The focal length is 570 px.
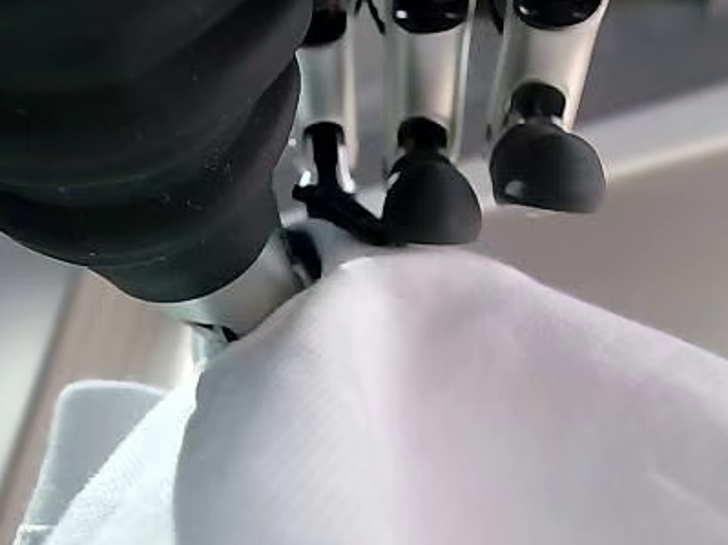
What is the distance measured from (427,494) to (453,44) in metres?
0.094

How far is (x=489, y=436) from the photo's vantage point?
9.8 cm

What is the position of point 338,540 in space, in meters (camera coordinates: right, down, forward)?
(-0.003, 0.034, 0.071)

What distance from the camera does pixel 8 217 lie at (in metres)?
0.075

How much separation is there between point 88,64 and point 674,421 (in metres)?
0.099

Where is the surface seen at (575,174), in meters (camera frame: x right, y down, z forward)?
(0.048, -0.022, 0.138)

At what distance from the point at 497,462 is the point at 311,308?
41mm

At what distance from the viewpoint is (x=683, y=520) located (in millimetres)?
93

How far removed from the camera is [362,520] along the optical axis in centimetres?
7.5

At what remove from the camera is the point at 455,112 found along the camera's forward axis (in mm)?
142

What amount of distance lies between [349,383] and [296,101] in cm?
4.6

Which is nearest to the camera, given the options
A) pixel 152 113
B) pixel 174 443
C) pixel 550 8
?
pixel 152 113

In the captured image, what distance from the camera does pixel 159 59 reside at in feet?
0.187

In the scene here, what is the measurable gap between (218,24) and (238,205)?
0.089 feet

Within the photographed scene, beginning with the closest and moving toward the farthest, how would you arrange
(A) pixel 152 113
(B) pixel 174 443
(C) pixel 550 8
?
(A) pixel 152 113 → (B) pixel 174 443 → (C) pixel 550 8

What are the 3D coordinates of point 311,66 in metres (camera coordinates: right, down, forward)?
(-0.012, -0.045, 0.128)

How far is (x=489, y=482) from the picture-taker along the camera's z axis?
0.094 metres

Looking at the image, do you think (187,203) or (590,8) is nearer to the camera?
(187,203)

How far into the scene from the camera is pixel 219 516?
0.071m

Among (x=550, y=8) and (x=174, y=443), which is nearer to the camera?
(x=174, y=443)

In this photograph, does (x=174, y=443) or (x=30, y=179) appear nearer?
(x=30, y=179)

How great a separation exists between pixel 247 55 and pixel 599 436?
0.081m

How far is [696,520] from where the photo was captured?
9.3cm
